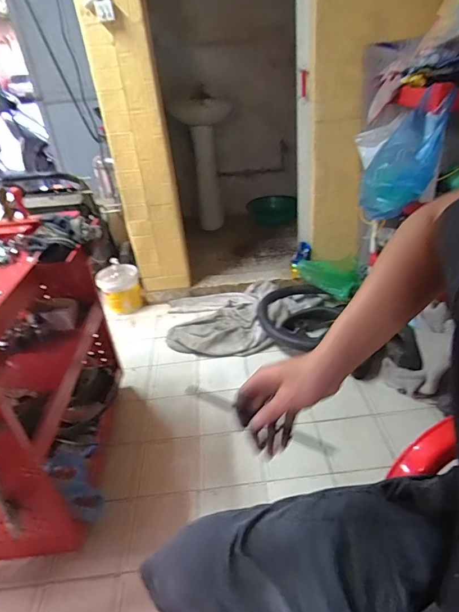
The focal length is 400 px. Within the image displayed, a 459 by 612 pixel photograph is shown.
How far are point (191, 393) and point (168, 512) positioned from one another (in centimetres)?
45.3

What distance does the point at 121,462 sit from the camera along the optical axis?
1.18 m

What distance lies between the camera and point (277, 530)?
0.51 metres

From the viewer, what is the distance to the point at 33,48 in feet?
7.08

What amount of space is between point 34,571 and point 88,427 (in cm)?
38.8

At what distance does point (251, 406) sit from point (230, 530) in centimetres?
17.1

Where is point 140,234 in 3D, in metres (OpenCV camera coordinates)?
(-0.414, -0.331, 1.851)

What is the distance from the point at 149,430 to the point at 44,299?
1.856ft

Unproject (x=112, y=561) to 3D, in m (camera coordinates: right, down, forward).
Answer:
(-0.295, 0.640, 1.013)

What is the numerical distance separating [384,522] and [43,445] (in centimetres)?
93.3

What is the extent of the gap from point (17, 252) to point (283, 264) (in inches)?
53.00

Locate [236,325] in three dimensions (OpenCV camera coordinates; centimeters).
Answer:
(3.2, 8.6, 174.9)

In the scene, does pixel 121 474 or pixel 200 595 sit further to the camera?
pixel 121 474

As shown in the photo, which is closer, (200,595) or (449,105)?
(200,595)

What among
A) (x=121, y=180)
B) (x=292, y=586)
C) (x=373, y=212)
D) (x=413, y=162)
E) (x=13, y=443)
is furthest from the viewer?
(x=121, y=180)

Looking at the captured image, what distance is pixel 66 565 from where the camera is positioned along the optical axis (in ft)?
3.34

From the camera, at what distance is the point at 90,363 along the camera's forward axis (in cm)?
145.6

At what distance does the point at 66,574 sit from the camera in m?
1.00

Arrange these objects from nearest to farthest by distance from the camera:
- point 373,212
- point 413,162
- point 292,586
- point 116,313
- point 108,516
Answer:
point 292,586, point 108,516, point 413,162, point 373,212, point 116,313

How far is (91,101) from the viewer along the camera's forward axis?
2034 mm

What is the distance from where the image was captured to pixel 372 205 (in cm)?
137.6

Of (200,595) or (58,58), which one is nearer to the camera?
(200,595)

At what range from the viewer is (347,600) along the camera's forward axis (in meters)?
0.45
